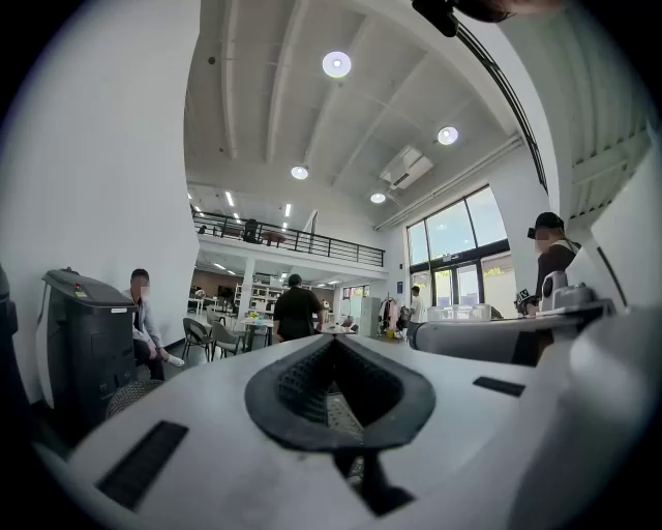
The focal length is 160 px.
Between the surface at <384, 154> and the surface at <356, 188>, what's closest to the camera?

the surface at <384, 154>

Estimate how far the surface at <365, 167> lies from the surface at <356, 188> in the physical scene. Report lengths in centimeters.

approx. 111 cm

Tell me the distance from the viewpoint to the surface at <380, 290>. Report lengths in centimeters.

approx. 612 cm

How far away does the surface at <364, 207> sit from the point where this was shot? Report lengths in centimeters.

approx. 643 cm

